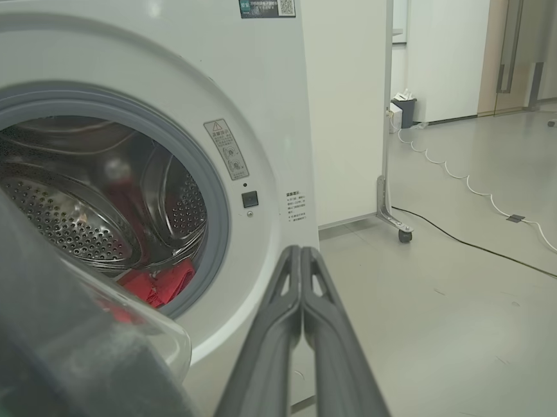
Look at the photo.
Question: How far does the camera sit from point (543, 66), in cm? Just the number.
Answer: 257.2

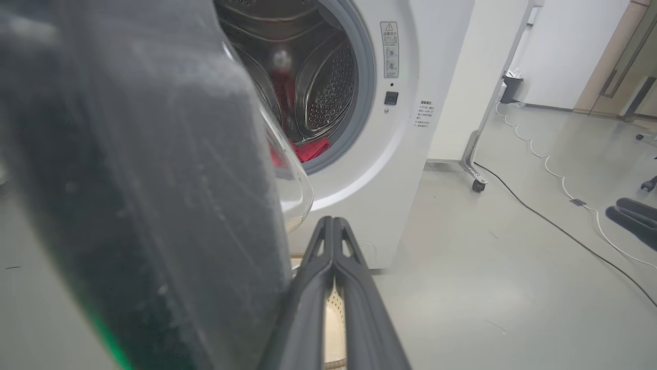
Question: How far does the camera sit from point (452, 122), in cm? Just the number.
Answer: 103.1

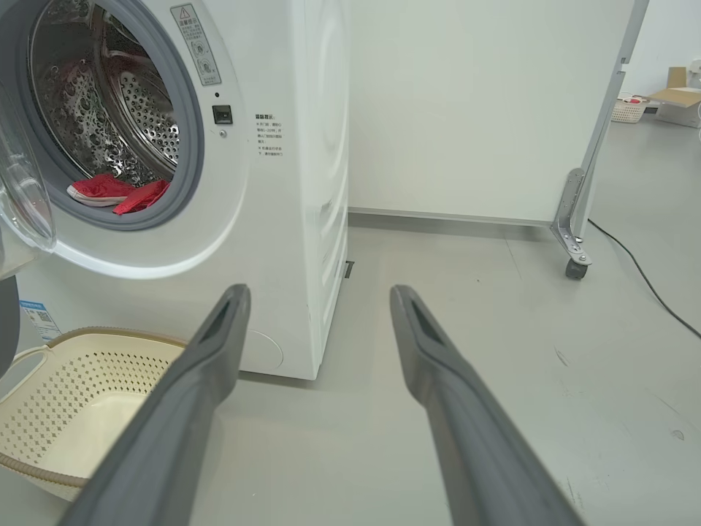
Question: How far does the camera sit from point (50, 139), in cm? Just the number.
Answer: 45.6

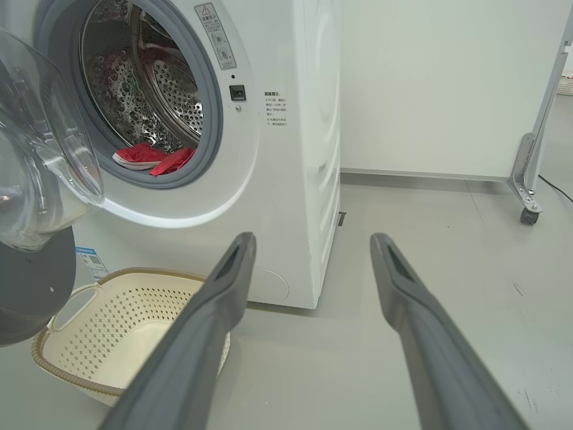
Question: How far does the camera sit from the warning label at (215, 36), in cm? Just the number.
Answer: 35.7

